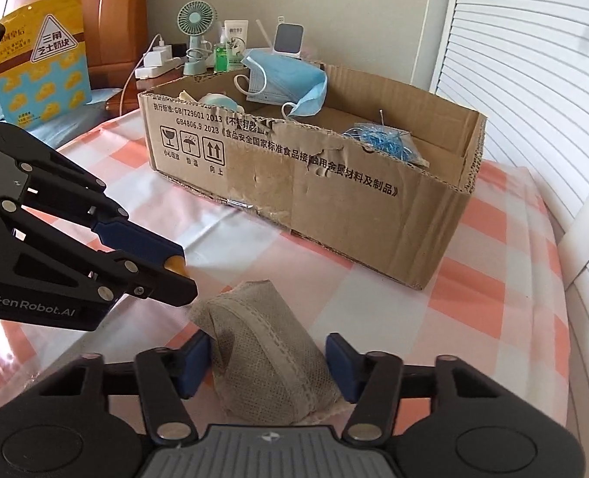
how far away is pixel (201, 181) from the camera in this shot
The camera is 24.8 cm from pixel (201, 181).
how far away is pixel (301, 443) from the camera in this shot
The camera is 5.0 cm from pixel (301, 443).
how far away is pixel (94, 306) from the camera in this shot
The camera is 9.9 cm from pixel (94, 306).
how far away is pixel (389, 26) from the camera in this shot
The camera is 79.1 cm from pixel (389, 26).
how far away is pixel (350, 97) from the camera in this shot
The camera is 39.2 cm from pixel (350, 97).
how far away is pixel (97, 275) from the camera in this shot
The camera is 11.6 cm from pixel (97, 275).
